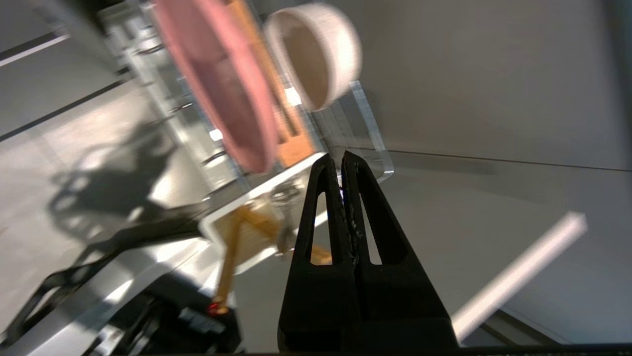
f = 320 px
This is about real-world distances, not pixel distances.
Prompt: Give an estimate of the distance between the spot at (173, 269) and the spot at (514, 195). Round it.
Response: Estimated: 63 centimeters.

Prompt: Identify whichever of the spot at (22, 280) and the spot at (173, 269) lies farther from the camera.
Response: The spot at (22, 280) is farther.

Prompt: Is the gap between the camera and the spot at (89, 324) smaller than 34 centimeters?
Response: no

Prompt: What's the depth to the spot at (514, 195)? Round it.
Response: It's roughly 41 centimeters from the lens.

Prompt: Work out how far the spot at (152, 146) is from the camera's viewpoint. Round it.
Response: The depth is 86 centimeters.

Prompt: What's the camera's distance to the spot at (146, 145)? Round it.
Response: Roughly 85 centimeters.

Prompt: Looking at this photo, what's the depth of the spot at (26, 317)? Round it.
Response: Around 62 centimeters.

